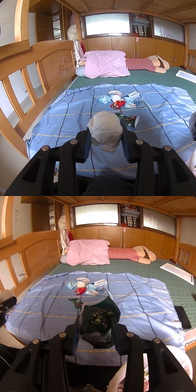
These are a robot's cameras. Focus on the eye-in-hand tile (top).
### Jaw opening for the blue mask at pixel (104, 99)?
7.2 centimetres wide.

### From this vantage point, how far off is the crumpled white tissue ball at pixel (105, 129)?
Its depth is about 9.2 centimetres.

